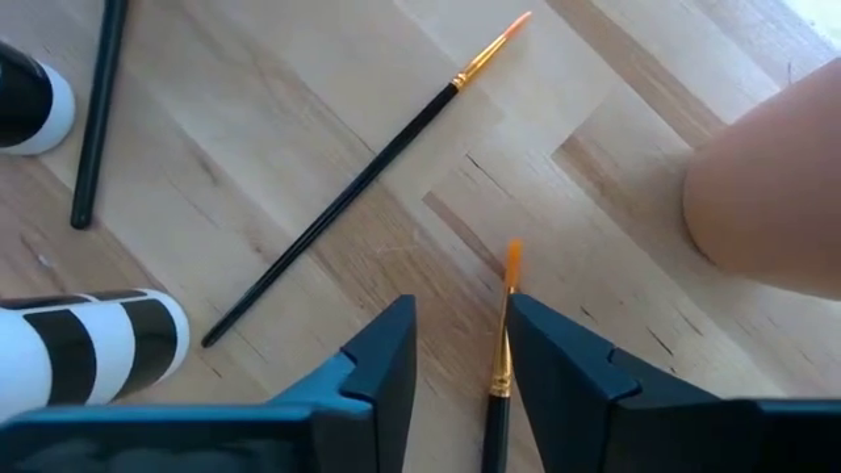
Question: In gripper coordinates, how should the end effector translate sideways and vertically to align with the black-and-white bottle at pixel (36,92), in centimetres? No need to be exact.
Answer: left: 14 cm and up: 5 cm

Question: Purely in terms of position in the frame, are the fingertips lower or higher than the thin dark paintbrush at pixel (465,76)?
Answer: lower

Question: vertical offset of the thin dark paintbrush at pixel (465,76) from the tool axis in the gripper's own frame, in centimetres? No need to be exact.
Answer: up: 6 cm

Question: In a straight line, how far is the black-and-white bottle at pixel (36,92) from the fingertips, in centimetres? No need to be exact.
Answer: 16 cm

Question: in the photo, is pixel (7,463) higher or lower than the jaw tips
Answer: lower

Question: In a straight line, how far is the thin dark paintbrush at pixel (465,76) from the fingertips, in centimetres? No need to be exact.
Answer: 9 cm

